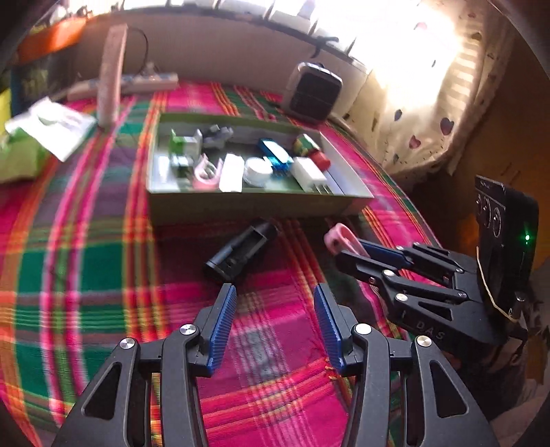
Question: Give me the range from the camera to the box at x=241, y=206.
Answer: 0.167 m

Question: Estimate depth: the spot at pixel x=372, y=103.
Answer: 0.551 m

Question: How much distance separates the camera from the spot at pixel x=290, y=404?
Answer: 0.105 m

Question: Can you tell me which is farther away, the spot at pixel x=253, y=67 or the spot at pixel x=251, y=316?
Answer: the spot at pixel x=253, y=67

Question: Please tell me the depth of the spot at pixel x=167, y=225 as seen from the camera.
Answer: 0.152 m

